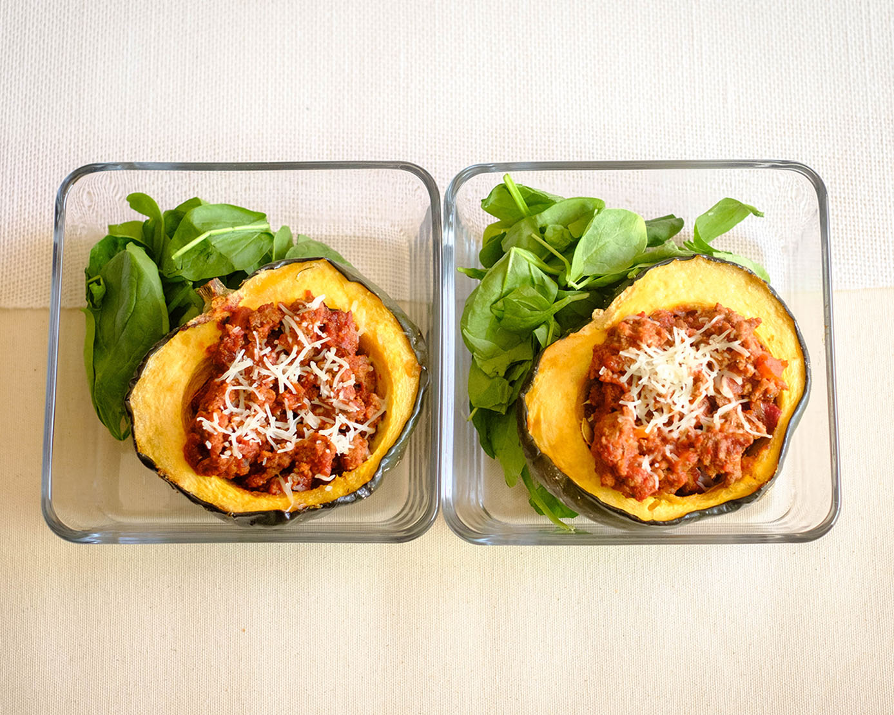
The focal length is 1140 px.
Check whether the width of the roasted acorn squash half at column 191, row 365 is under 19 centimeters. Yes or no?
yes
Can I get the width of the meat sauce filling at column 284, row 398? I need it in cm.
8 centimeters
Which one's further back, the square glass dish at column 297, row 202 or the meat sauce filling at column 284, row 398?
the square glass dish
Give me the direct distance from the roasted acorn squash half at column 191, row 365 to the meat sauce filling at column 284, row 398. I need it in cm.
4 centimeters
